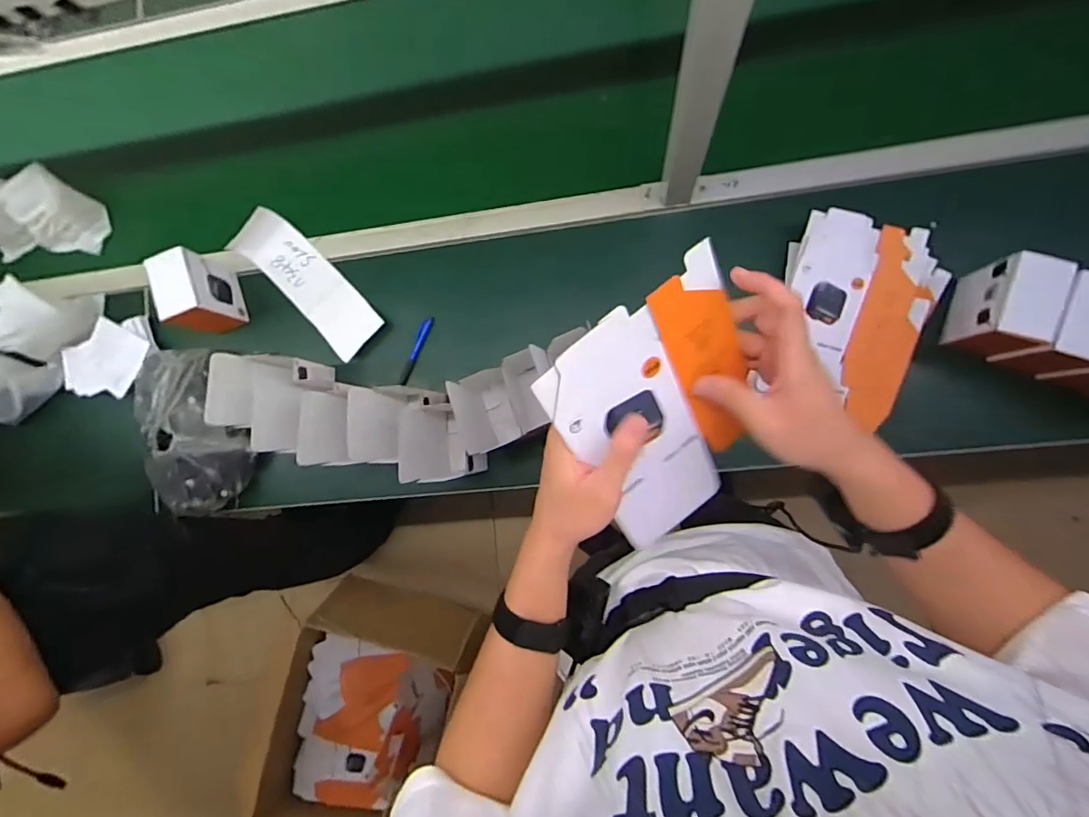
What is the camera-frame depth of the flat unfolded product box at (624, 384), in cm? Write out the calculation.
Opposite edges: (550, 422), (725, 286)
Actual span across the view ≈ 17.2 cm
Span in the image = √((725 − 550)² + (422 − 286)²) = 222 px
Focal length ≈ 510 px
Distance from the camera = focal length × actual span / span in the image = 510 × 17.2 / 222 = 39.5 cm
